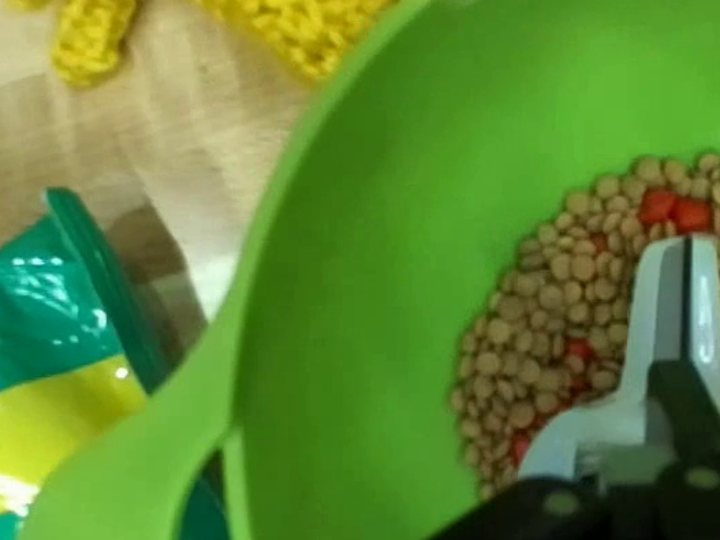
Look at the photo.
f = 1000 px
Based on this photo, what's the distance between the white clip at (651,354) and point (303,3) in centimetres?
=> about 10.0 cm
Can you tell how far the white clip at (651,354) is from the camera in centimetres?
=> about 16.9 cm
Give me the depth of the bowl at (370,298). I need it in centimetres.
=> about 21.2 cm
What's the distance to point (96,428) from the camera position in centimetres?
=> about 21.8 cm
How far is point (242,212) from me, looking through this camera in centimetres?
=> about 24.8 cm
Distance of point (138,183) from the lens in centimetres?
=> about 25.1 cm
